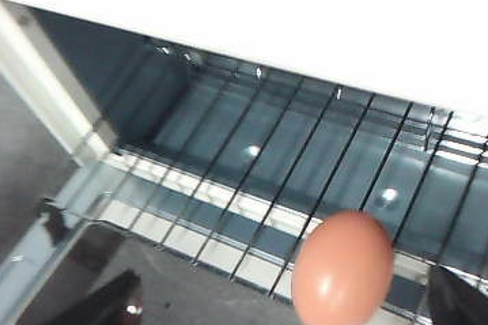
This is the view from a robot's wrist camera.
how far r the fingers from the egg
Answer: 5.4 inches
